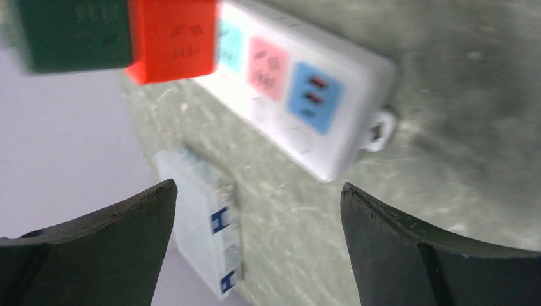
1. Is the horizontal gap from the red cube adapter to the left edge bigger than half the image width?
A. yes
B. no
B
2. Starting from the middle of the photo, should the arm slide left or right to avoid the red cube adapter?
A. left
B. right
B
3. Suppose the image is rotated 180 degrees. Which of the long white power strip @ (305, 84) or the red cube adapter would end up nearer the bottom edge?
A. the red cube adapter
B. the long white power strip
A
